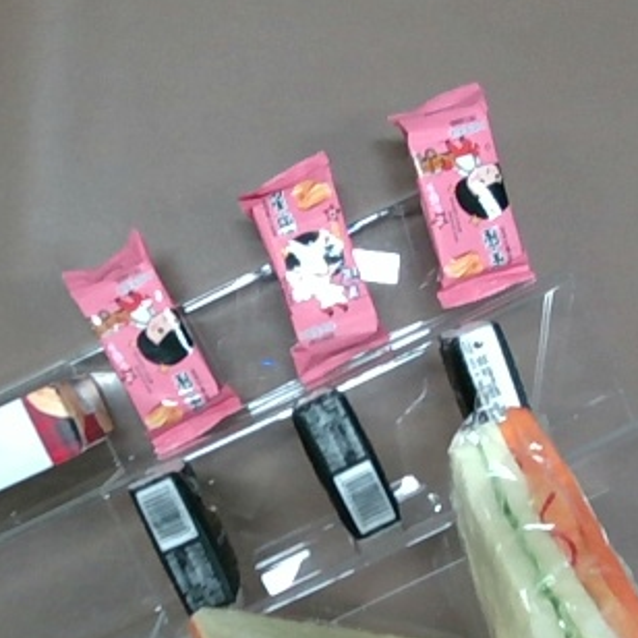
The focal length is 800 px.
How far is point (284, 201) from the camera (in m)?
0.461
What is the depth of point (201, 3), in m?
0.515
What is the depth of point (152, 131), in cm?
52.0
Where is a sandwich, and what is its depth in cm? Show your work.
Location: (564, 578)
Edge pixels: (487, 615), (611, 547)
Span in pixels = sqrt((611 - 487)^2 + (615 - 547)^2) = 141 px
Real span: about 6.1 cm
Distance from the camera = focal length * real span / span in pixels = 800 * 6.1 / 141 = 34.6 cm
